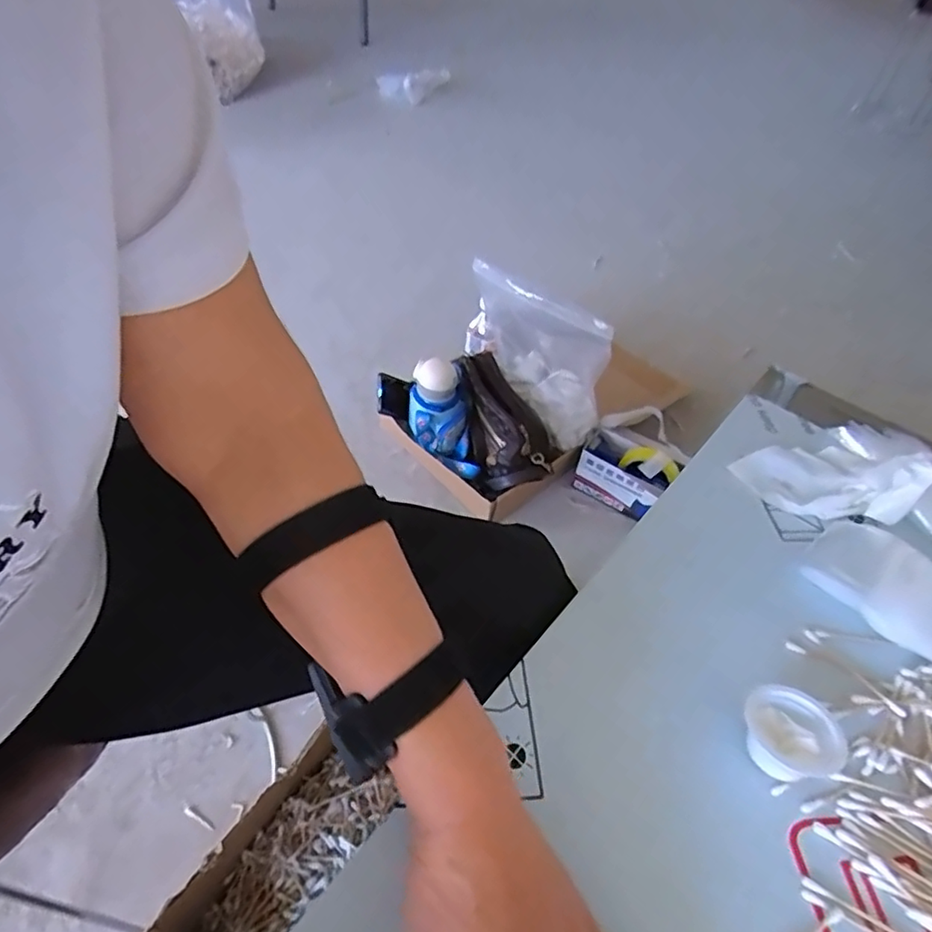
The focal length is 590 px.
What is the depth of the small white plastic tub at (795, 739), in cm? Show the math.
Opposite edges: (746, 740), (847, 740)
Physical span ≈ 6.1 cm
Span in pixels = 847 - 746 = 101 px
Distance = focal length * physical span / span in pixels = 590 * 6.1 / 101 = 35.6 cm
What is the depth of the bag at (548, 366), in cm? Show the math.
Opposite edges: (475, 259), (574, 447)
Physical span ≈ 37.3 cm
Span in pixels = sqrt((574 - 475)^2 + (447 - 259)^2) = 212 px
Distance = focal length * physical span / span in pixels = 590 * 37.3 / 212 = 103.8 cm
